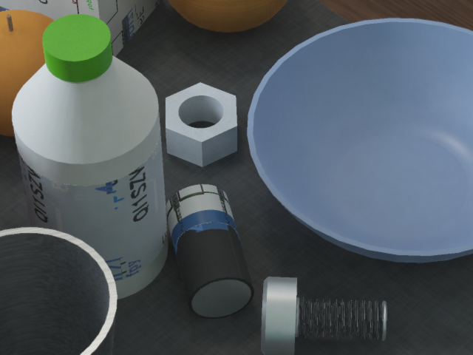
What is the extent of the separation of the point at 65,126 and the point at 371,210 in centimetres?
19.1

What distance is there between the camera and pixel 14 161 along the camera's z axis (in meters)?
0.799

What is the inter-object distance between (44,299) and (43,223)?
0.051 metres

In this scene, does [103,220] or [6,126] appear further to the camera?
[6,126]

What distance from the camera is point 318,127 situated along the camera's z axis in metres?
0.798

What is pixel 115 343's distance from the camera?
0.721m

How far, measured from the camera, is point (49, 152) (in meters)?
0.660

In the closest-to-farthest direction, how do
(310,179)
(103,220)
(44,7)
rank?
(103,220), (310,179), (44,7)

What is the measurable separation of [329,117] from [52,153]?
0.644 ft

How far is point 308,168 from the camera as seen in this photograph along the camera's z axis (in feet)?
2.568

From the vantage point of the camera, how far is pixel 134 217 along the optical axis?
2.292ft

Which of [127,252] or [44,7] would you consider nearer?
[127,252]

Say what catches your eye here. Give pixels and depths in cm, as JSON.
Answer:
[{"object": "nut", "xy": [201, 109], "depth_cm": 81.1}, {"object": "bowl", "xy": [373, 137], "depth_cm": 80.3}]

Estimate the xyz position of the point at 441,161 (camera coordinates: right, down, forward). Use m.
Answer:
(0.111, -0.009, 0.792)

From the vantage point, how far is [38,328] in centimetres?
67.9

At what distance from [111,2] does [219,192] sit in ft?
0.467

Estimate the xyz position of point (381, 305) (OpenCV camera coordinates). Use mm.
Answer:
(70, 62, 707)

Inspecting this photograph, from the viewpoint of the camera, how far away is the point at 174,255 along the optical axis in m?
0.756
